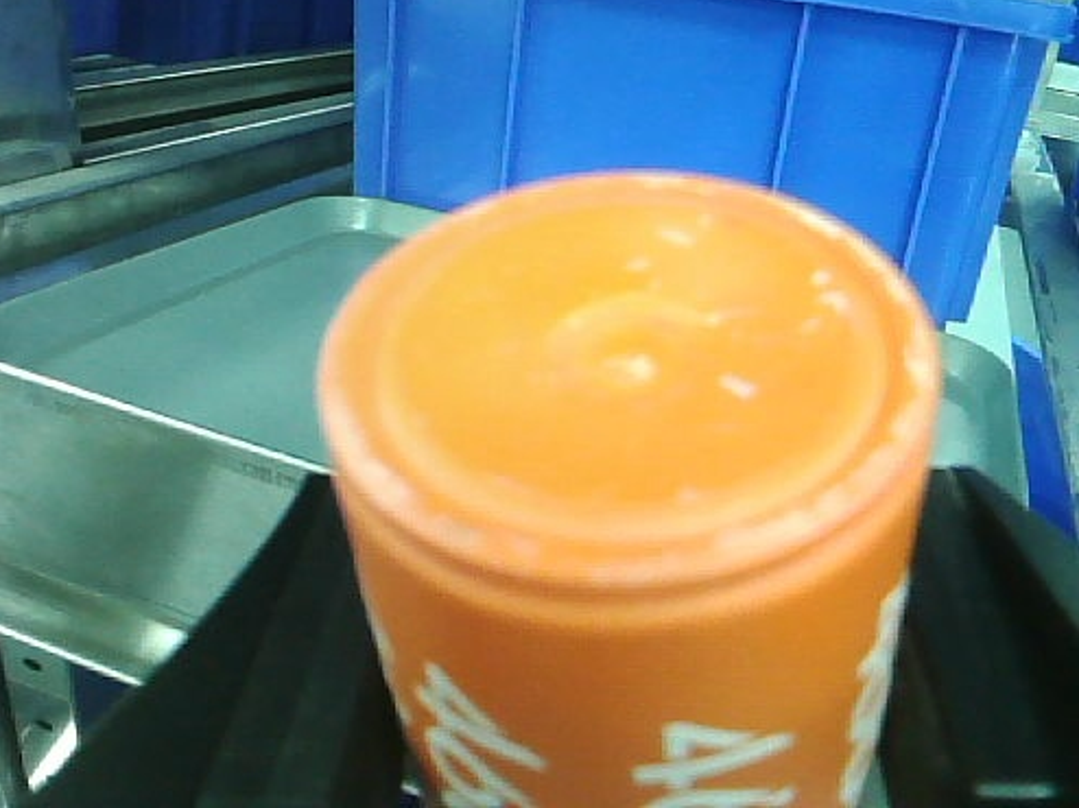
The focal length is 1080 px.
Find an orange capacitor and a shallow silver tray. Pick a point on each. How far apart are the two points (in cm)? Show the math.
Orange capacitor: pixel (632, 418), depth ≈ 7.7 cm
Shallow silver tray: pixel (171, 309), depth ≈ 43.8 cm
Difference in the image plane ≈ 18.5 cm
Depth difference = 43.8 - 7.7 = 36.1 cm
Distance = √(difference in the image plane² + depth difference²) = √(18.5² + 36.1²) = 40.6 cm
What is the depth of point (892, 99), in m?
0.486
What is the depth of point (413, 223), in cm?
55.5
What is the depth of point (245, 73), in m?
0.824
